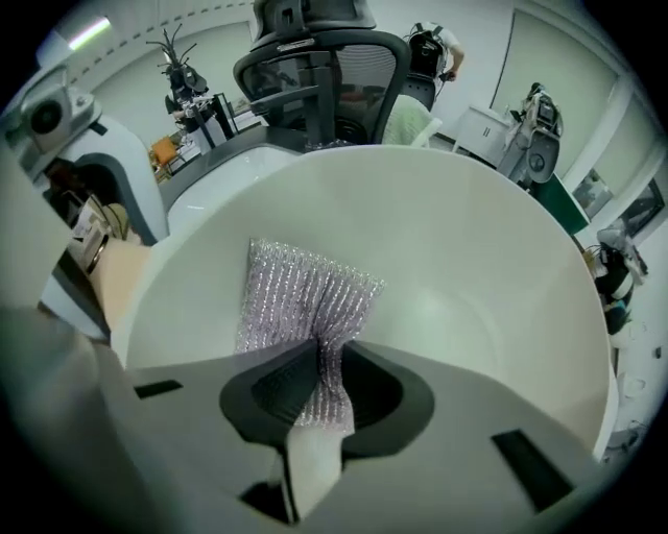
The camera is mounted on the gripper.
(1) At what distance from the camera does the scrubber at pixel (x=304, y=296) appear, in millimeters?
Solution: Approximately 107 millimeters
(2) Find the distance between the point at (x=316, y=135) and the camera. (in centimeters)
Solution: Approximately 25.7 centimeters
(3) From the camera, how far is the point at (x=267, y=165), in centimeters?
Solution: Approximately 30.2 centimeters
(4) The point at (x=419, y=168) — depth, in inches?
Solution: Approximately 4.5 inches
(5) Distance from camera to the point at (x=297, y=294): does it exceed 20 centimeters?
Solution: No
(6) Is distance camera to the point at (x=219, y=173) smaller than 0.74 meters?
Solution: Yes
